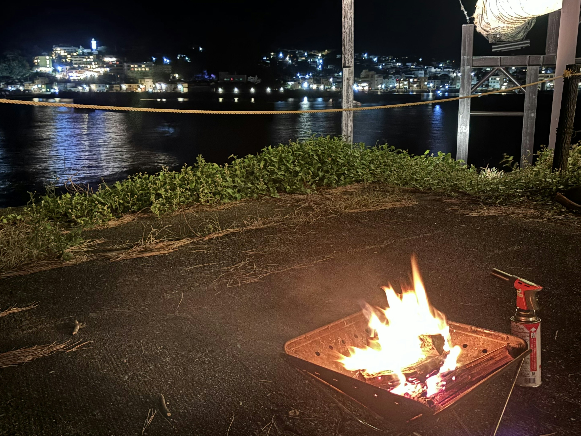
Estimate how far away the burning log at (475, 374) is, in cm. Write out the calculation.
Edge pixels: (426, 401), (507, 348)
Actual size ≈ 40.0 cm
Size in pixels = sqrt((507 - 426)^2 + (401 - 348)^2) = 97 px
Focal length ≈ 520 px
Distance = focal length * actual size / size in pixels = 520 * 40.0 / 97 = 214.4 cm
